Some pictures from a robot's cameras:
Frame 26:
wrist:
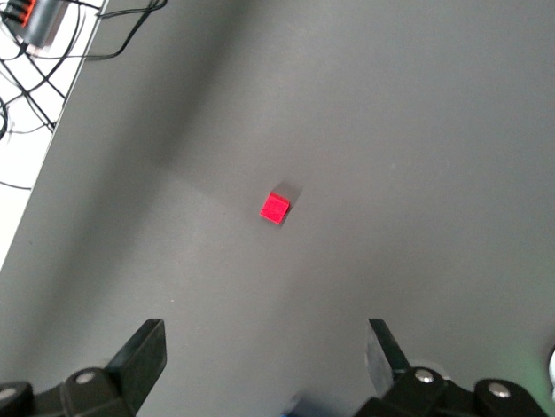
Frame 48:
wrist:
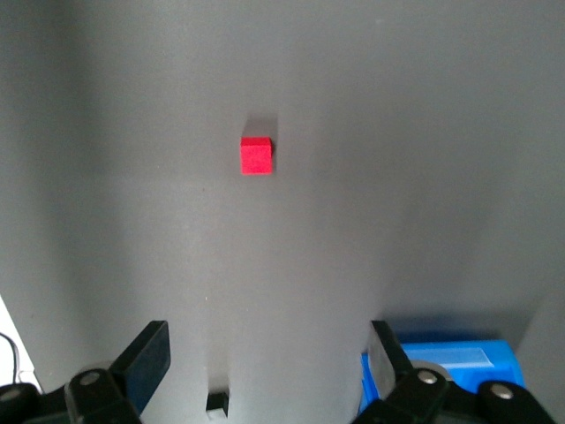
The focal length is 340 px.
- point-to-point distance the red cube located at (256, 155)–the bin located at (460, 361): 19.9 inches.
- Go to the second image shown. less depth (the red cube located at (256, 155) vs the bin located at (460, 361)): The red cube.
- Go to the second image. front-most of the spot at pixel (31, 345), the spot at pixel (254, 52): The spot at pixel (254, 52).
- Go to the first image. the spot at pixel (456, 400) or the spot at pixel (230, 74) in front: The spot at pixel (456, 400).
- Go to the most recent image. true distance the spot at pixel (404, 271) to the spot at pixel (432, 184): 6.2 inches.
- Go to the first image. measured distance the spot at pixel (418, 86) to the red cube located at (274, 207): 11.3 inches.
